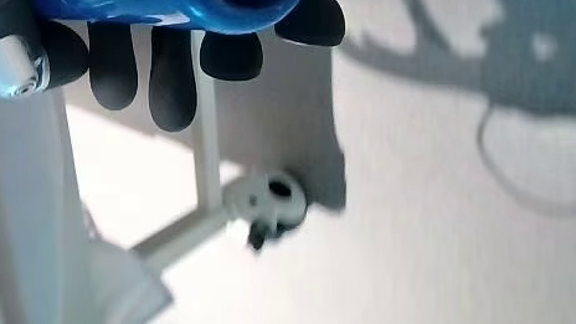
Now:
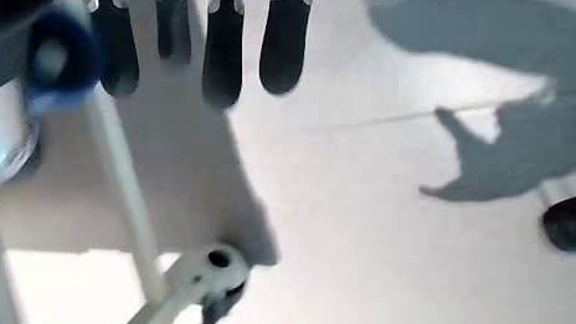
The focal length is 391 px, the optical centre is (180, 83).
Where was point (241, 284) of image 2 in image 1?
[296, 223]
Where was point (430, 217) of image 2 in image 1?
[544, 230]
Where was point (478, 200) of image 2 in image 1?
out of view
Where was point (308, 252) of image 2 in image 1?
[376, 215]
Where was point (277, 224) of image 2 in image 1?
[351, 176]
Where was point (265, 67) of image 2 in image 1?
moved
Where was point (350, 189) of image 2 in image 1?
[455, 169]
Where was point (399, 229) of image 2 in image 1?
[498, 229]
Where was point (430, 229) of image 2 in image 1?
[538, 241]
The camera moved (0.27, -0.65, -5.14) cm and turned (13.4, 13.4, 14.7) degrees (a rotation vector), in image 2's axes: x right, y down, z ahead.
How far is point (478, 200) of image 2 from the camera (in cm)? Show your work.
In image 1: out of view, so can't triangulate
Depth ≈ 51.3 cm
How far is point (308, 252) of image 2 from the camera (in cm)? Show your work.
In image 1: (376, 215)
Lens distortion: small
Without the rotation = (376, 215) rotated by (-13.4, -13.4, -14.7) degrees = (322, 263)
Disparity in x = 322 − 308 = 14 px
Pixels from centre = 322 − 180 = 142 px
Depth = (focal length × move right − pixels from centre × move ahead) ÷ disparity = (391 × 0.27 − 142 × (-5.14)) ÷ 14 = (105.57 − (-729.88)) ÷ 14 = 835.45 ÷ 14 = 59.7 cm
